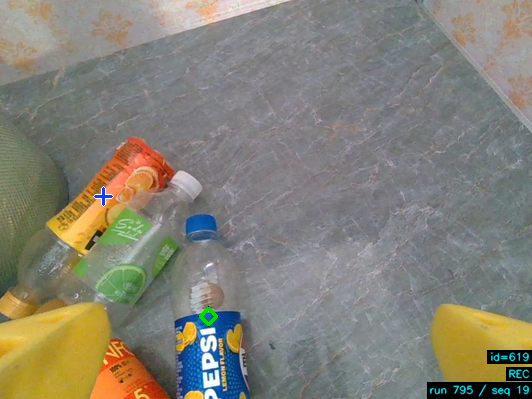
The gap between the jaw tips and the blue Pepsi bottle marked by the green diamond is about 7.3 in.
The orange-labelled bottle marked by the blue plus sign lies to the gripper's left.
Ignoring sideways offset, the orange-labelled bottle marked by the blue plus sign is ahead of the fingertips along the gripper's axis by 8.6 in.
